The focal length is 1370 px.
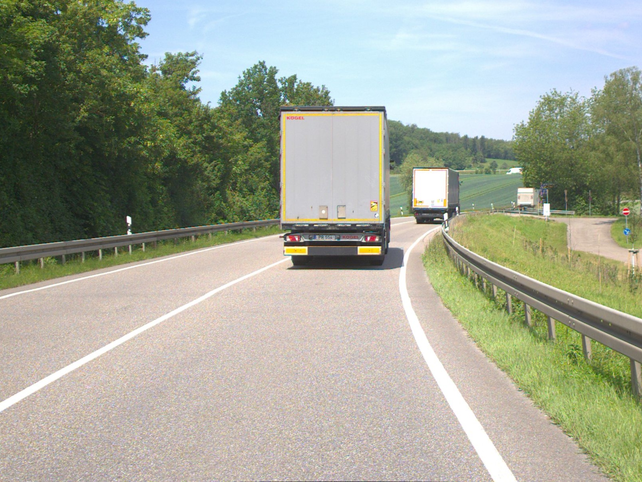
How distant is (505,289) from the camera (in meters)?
19.7

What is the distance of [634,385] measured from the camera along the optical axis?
10.2 m

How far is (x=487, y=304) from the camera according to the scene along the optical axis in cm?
1932

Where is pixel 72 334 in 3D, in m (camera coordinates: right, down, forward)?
(-2.99, 1.12, 16.55)

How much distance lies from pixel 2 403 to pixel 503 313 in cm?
817

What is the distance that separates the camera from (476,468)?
320 inches

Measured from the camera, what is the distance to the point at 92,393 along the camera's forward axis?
1137 centimetres

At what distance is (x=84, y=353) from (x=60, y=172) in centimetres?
2984

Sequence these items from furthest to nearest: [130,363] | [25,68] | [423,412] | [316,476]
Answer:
[25,68] > [130,363] > [423,412] > [316,476]

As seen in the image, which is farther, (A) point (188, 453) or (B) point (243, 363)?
(B) point (243, 363)

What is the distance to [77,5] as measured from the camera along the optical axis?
4277 cm

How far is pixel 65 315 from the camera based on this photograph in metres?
19.5

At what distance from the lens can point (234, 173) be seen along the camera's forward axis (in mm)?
74213

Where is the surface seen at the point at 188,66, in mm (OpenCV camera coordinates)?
(-6066, -7911, 62924)

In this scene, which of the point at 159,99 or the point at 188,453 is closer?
the point at 188,453

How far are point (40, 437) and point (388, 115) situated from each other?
2352 cm

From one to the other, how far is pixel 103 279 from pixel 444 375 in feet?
55.5

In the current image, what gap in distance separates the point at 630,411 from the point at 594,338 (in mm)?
2556

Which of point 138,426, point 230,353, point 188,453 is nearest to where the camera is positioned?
point 188,453

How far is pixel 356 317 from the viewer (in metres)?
18.9

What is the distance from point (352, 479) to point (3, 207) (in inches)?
1133

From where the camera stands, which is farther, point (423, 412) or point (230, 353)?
point (230, 353)

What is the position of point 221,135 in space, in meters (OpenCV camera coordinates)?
(-4.46, -4.71, 61.91)
